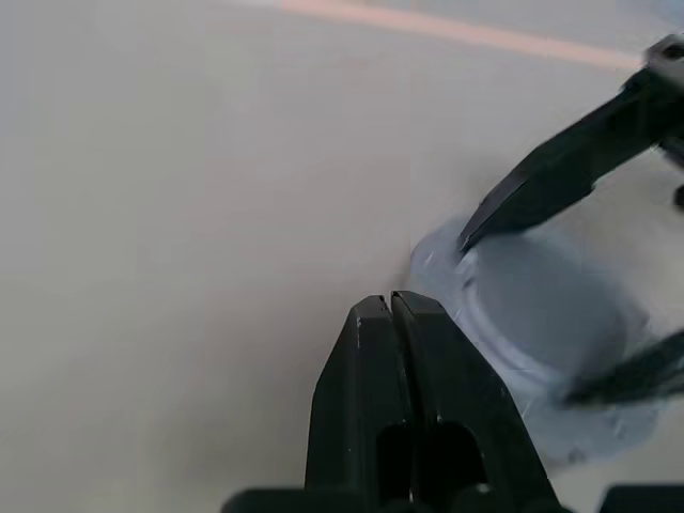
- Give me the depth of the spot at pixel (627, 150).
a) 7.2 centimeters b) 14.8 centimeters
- b
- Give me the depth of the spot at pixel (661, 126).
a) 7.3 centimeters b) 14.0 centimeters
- b
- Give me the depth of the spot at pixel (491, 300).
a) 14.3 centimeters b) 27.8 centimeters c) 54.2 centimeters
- a
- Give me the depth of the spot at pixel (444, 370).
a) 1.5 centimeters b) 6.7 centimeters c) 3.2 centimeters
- b
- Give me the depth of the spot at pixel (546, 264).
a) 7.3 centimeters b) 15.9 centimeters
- b
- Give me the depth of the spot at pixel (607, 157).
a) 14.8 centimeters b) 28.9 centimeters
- a
